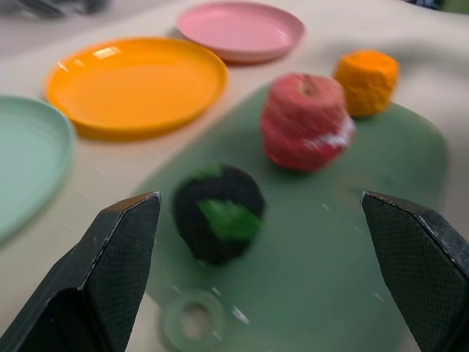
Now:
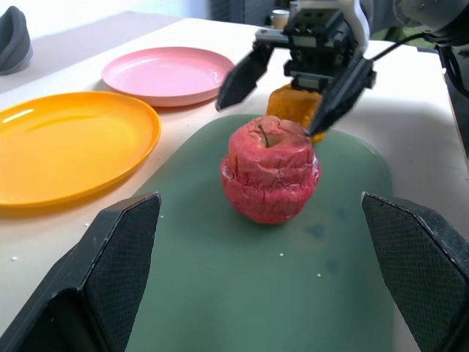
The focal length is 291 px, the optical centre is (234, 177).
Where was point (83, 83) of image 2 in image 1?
[158, 28]
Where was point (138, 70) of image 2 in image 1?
[210, 21]
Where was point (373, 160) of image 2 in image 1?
[429, 139]
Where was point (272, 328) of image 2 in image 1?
[305, 260]
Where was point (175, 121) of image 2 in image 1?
[240, 75]
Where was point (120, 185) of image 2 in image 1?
[187, 125]
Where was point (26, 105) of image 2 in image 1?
[109, 43]
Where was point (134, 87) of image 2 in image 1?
[205, 38]
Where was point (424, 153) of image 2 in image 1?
out of view
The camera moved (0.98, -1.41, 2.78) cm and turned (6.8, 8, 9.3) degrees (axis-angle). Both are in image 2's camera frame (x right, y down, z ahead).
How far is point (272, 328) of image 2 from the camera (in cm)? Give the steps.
In image 1: (305, 260)
Lens distortion: small
Without the rotation = (305, 260) rotated by (-6.8, -8, -9.3) degrees = (280, 286)
Disparity in y = 286 - 328 = -42 px
Pixels from centre = 286 - 177 = 109 px
Depth = (focal length * move down - pixels from centre * move ahead) / disparity = (291 * (-1.41) - 109 * 2.78) / (-42) = (-410.31 - 303.02) / (-42) = -713.33 / (-42) = 17.0 cm
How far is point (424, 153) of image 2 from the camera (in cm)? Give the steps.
In image 1: out of view, so can't triangulate
Depth by eye ~ 30.5 cm
